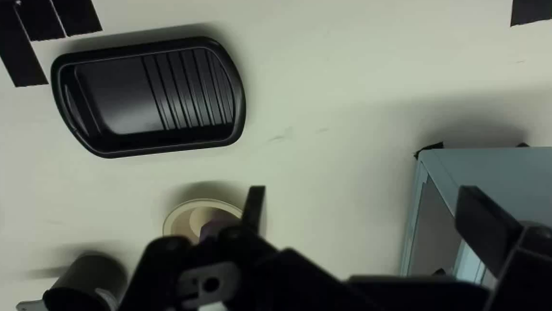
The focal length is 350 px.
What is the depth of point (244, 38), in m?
0.458
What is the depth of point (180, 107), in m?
0.504
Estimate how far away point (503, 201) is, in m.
0.391
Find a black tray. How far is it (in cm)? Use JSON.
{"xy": [148, 97], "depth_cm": 49.7}
